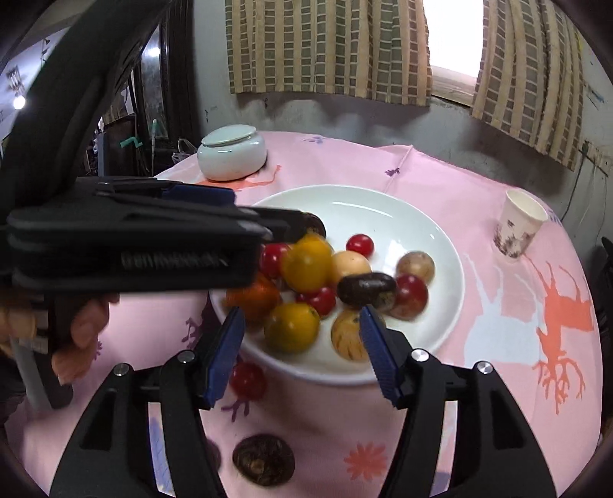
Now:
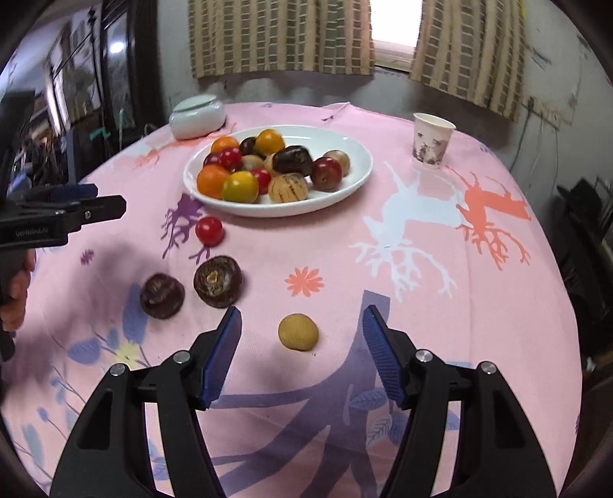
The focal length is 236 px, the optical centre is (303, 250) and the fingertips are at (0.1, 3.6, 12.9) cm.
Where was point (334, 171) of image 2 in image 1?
[419, 301]
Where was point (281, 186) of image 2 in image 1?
[351, 339]
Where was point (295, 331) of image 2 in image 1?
out of view
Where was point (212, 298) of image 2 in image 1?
[258, 482]
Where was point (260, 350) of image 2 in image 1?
out of view
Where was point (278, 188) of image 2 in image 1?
[347, 341]
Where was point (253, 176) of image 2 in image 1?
[312, 309]
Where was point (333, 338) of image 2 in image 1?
out of view
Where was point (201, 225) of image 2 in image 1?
[237, 380]
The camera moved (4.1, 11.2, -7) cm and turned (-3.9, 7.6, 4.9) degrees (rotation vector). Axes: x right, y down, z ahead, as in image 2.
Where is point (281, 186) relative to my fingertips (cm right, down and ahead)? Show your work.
Same point in image 1: (351, 339)
Lens distortion: small
Corrected for the turn = (351, 339) rotated by (3.9, -7.6, -4.9) degrees = (325, 317)
Parallax in y = 317 - 186 = 131 px
Pixels from centre = 317 - 250 = 67 px
Depth = (focal length · move down - pixels from centre · move ahead) / parallax = (236 · 11.2 - 67 · (-7)) / 131 = (2643.2 - (-469)) / 131 = 3112.2 / 131 = 23.8 cm
Right of the camera ≈ -2.3 cm
Down from the camera ≈ -6.6 cm
Offset = (right, down, depth) - fingertips = (-2.3, -6.6, 23.8) - (0.1, 3.6, 12.9) = (-2.4, -10.2, 10.9) cm
Would the fingertips close on that exact spot? no
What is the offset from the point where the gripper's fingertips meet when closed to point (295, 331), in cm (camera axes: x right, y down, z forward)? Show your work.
Same point in image 1: out of view, so can't triangulate
Depth by eye ≈ 14.7 cm
Right of the camera ≈ -0.5 cm
Down from the camera ≈ 5.3 cm
Offset = (right, down, depth) - fingertips = (-0.5, 5.3, 14.7) - (0.1, 3.6, 12.9) = (-0.6, 1.7, 1.8) cm
Would the fingertips close on that exact spot? no
